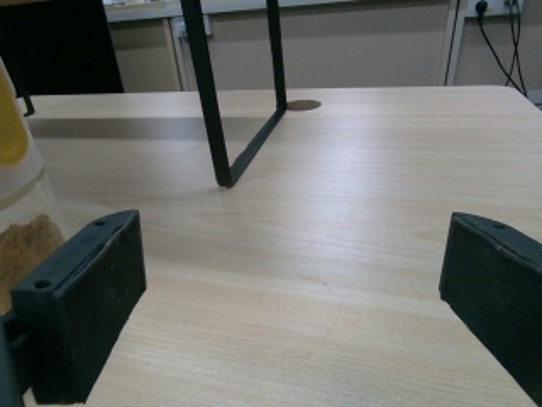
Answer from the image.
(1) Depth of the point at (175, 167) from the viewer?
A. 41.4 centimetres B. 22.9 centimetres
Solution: A
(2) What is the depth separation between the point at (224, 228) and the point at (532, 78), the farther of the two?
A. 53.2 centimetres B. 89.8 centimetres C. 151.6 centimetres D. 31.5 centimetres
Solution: B
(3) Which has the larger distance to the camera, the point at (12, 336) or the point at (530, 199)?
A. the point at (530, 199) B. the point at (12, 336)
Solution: A
